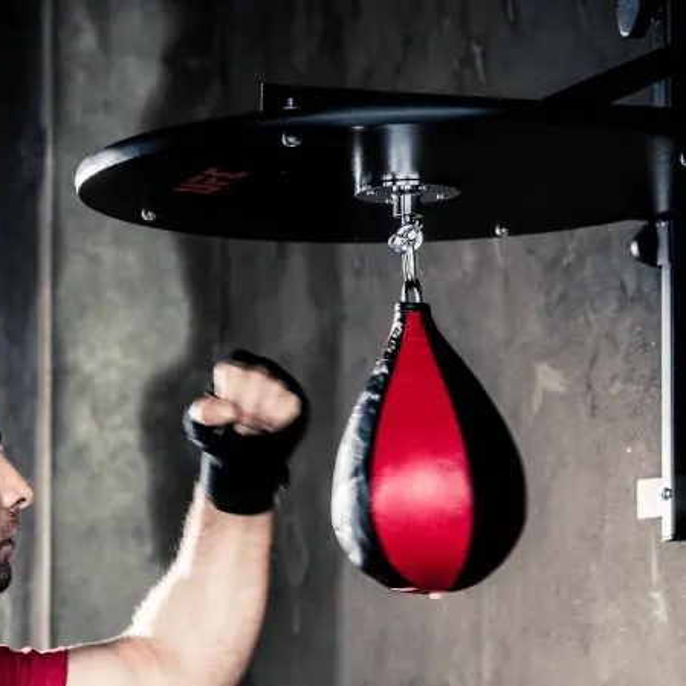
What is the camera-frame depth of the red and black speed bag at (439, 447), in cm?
216.2
